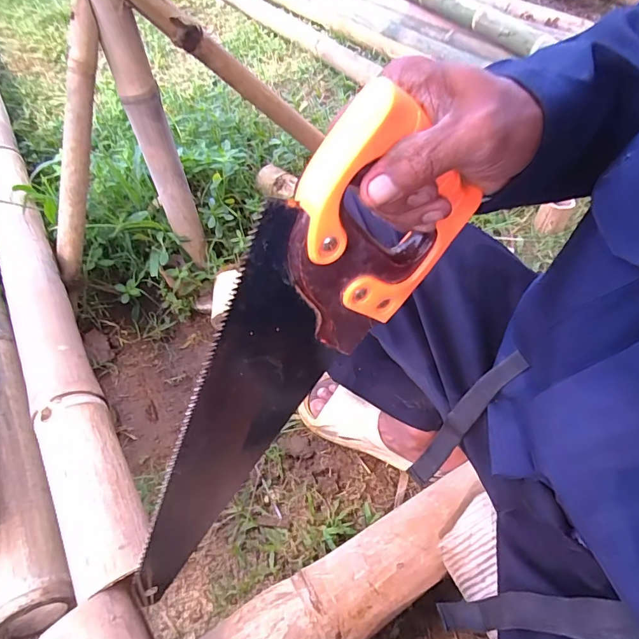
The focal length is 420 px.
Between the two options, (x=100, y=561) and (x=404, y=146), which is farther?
(x=100, y=561)

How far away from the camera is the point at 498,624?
1.176 feet

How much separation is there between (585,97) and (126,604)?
0.516 meters

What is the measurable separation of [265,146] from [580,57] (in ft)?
2.976

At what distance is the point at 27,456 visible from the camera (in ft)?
1.813

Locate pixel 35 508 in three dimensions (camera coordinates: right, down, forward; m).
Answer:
(-0.342, 0.226, 0.520)

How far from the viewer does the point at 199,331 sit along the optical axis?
0.832 m

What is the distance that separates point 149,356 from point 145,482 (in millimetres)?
247

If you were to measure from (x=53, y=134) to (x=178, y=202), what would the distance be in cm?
48.7

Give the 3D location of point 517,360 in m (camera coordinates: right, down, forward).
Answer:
(0.173, 0.035, 0.377)

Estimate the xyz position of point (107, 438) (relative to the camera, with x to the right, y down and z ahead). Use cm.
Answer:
(-23.5, 13.1, 47.6)

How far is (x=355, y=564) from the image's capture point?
19.15 inches

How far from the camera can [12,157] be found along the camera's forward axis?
82.8 centimetres

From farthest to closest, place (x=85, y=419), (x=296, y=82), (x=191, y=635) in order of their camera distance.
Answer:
(x=296, y=82), (x=191, y=635), (x=85, y=419)

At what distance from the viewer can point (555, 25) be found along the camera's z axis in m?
1.250

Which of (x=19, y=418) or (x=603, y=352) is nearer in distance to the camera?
(x=603, y=352)

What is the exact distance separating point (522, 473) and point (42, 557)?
20.26 inches

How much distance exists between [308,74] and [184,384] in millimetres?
1020

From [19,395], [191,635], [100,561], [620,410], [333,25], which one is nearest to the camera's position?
[620,410]

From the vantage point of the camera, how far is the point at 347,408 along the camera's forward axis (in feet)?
2.113

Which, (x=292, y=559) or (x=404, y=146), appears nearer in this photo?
(x=404, y=146)

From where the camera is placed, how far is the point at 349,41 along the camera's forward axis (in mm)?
1340

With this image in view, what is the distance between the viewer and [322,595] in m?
0.460
